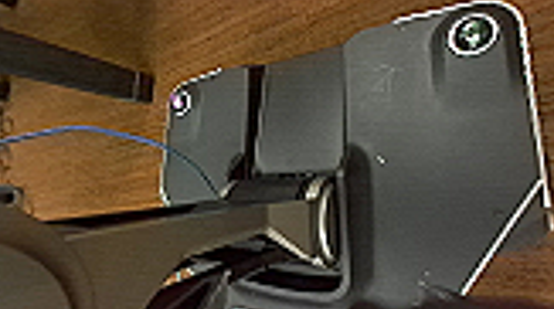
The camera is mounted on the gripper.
**Am I right that pixel (270, 168) is closer to the camera than pixel (137, 252), or not? True or false?**
false

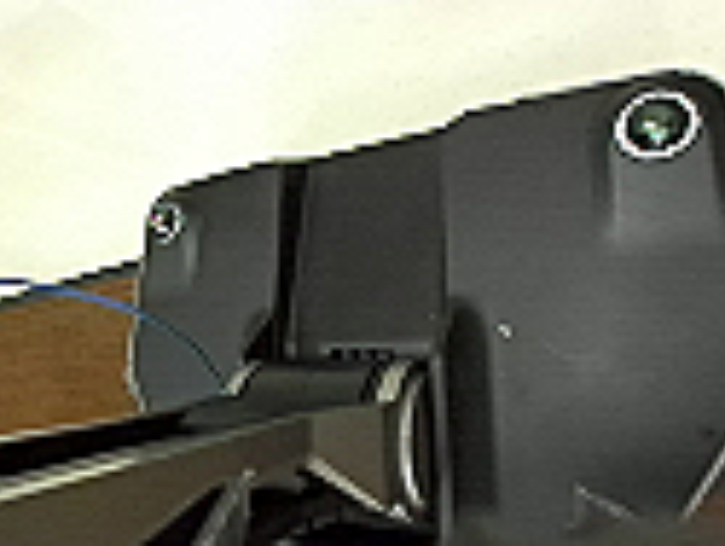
**Am I right that pixel (298, 328) is closer to the camera than pixel (623, 322), or not? True or false?**
false

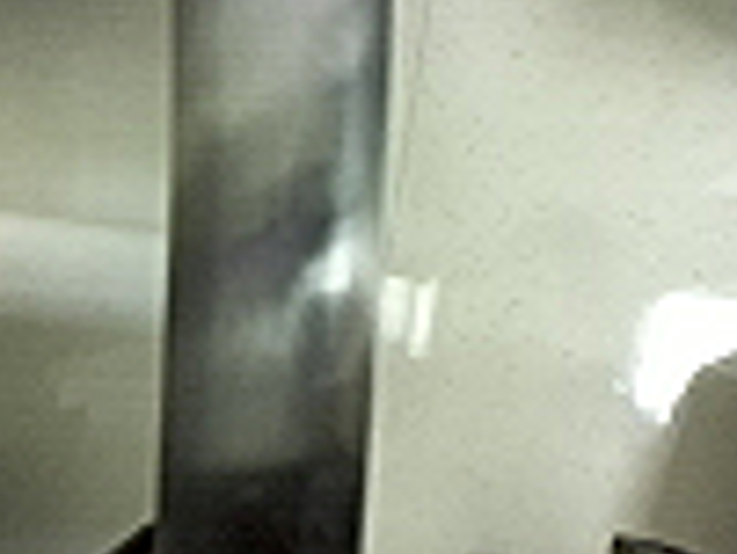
**Am I right that pixel (667, 127) is closer to the camera than pixel (156, 535), or not? True or false?**
false

